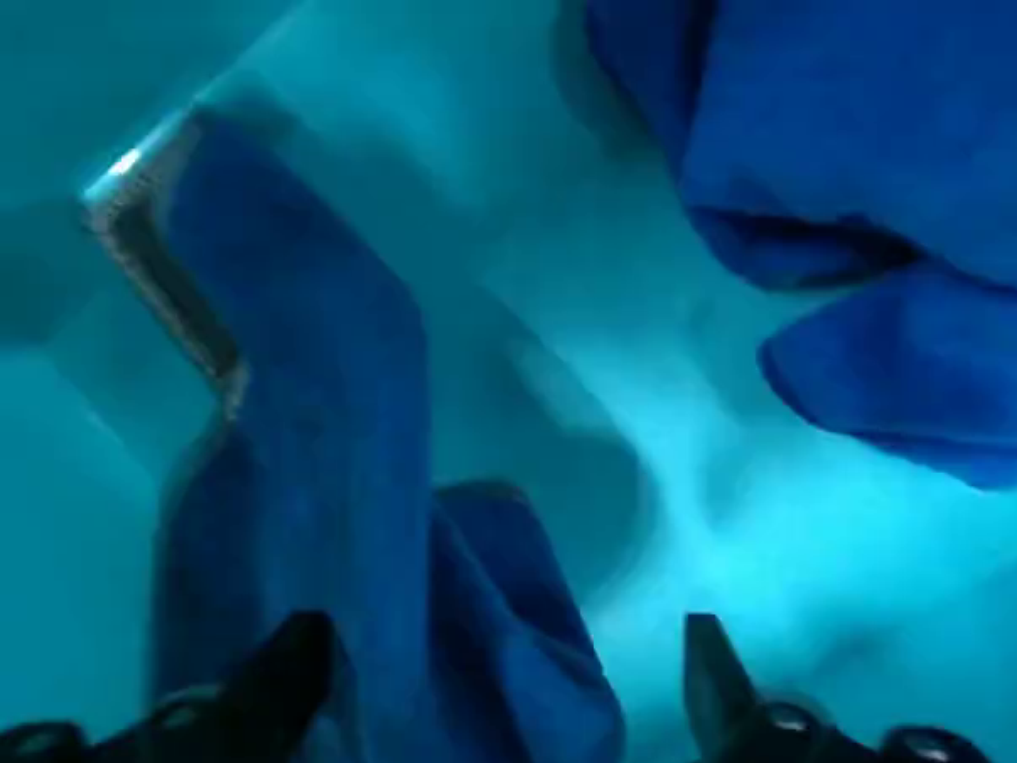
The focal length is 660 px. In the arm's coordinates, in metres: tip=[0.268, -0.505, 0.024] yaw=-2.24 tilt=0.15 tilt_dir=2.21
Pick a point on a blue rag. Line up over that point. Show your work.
Blue rag: pixel (474, 701)
Spot straight below the gripper: (508, 626)
Gap right in the picture ~ -0.003 m
Gap up in the picture ~ 0.005 m, ignoring height (the point only appears below the landing spot because of the viewpoint)
Picture right, in the arm's axes = (cos(yaw), sin(yaw)) = (cos(-2.24), sin(-2.24)) = (-0.620, -0.784)
Picture up, in the arm's axes = (-sin(yaw), cos(yaw)) = (0.784, -0.620)
Move = gap right * picture right + gap up * picture up = -0.003 * (-0.620, -0.784) + 0.005 * (0.784, -0.620) = (0.006, -0.001) m
Goal = tip + move = (0.268, -0.505) + (0.006, -0.001) = (0.274, -0.506) m
Distance to move = sqrt(0.006**2 + (-0.001)**2) = 0.006 m
Lined up before the move (within 0.02 m)? 0.006 < 0.02, so yes
